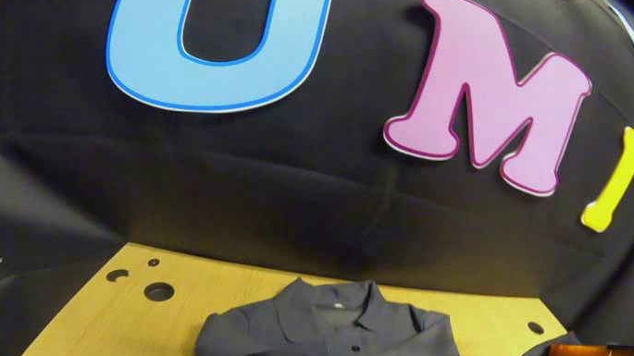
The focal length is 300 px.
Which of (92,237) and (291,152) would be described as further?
(92,237)

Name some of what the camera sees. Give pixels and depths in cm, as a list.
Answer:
- grey collared shirt [356, 337]: 40.3 cm

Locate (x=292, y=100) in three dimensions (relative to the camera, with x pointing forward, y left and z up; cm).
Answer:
(36.9, 2.8, 11.5)

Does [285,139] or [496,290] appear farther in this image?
[496,290]

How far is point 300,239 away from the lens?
48.9cm

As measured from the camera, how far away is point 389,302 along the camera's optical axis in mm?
501

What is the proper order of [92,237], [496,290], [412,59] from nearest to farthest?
[412,59]
[92,237]
[496,290]

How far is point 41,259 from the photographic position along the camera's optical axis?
0.407 m

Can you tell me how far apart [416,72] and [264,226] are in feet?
1.160

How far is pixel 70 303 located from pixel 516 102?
78.3 centimetres

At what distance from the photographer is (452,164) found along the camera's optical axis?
1.343ft

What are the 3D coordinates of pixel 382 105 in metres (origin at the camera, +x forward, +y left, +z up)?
(0.376, -0.086, 0.110)

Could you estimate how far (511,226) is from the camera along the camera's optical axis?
1.525 feet

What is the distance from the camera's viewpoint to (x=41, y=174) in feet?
1.272

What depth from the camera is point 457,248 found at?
495mm

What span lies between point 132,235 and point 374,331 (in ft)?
1.661

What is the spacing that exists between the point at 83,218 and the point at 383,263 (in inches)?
24.04

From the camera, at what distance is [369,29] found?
0.332 metres
